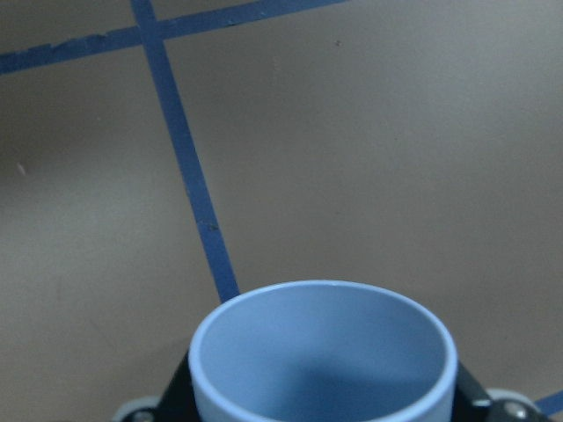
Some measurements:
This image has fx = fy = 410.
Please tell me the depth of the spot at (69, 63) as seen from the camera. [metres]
0.197 m

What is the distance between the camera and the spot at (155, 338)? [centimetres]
19.3 cm

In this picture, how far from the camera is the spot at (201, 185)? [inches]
7.9 in

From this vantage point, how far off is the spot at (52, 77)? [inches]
7.7 in

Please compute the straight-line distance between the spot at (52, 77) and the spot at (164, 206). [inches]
3.2 in

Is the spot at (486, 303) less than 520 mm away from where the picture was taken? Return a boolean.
True

